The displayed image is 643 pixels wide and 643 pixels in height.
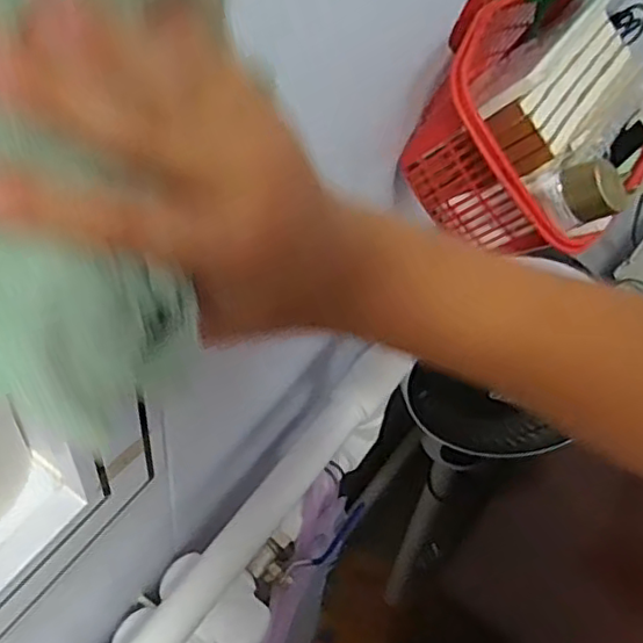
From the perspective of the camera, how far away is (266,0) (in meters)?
0.644

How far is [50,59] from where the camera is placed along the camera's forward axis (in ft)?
0.555

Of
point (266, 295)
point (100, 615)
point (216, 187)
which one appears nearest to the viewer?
point (216, 187)

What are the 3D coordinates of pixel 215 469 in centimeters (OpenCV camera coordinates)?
(-10.3, 14.3, 66.2)

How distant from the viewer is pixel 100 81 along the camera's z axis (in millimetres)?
177

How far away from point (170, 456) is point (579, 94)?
439 mm

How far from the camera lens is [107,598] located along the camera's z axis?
1.861 ft

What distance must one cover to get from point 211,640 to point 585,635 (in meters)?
0.473

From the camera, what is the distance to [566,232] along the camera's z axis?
1.609 feet

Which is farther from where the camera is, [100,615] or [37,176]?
[100,615]

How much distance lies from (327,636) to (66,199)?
1362mm

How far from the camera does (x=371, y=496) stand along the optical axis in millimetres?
1288

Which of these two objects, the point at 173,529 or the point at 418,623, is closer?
the point at 173,529

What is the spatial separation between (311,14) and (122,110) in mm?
514

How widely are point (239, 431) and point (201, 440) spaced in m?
0.038

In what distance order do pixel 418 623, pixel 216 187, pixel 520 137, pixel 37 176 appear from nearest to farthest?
1. pixel 37 176
2. pixel 216 187
3. pixel 520 137
4. pixel 418 623

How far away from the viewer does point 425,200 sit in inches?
21.30

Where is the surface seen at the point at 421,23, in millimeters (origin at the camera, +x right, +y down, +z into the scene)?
(80, -244, 625)

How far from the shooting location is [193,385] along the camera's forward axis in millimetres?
667

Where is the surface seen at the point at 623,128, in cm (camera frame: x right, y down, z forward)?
(21.0, -13.3, 53.6)

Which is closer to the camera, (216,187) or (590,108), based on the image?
(216,187)

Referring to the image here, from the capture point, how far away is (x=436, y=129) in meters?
0.510

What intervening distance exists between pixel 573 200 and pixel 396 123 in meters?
0.250
